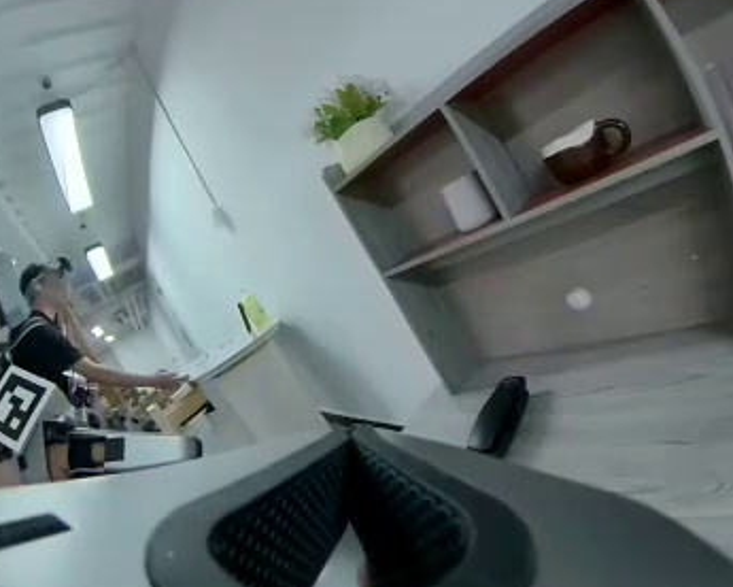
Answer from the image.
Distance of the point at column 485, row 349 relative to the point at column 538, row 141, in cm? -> 50.7
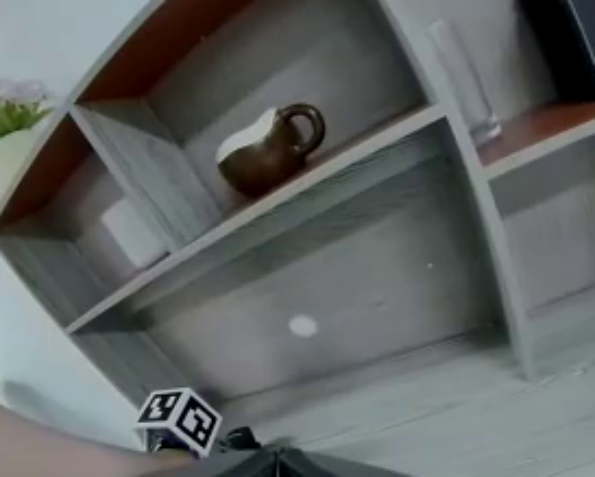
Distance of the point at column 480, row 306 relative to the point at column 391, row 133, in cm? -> 32.2
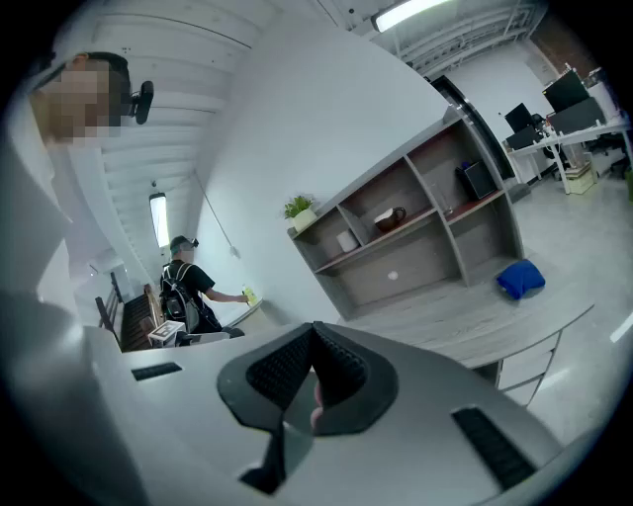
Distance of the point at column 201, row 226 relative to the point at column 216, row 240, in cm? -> 48.3
